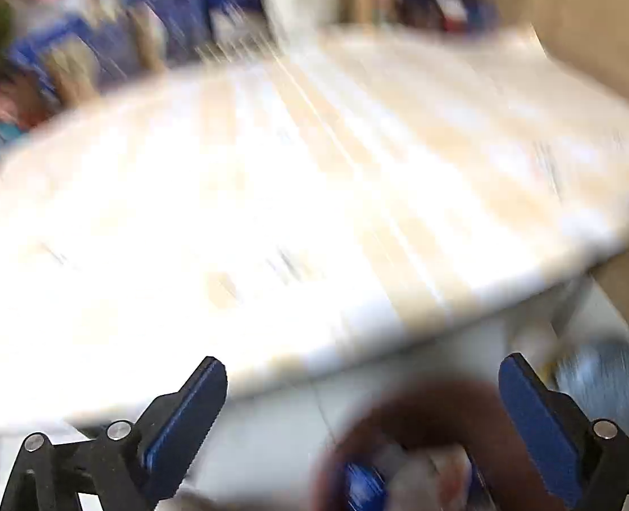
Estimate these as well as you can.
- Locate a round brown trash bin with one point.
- (362, 448)
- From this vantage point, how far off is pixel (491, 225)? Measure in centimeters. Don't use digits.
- Twenty-three centimetres.
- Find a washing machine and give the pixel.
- Washing machine not found.
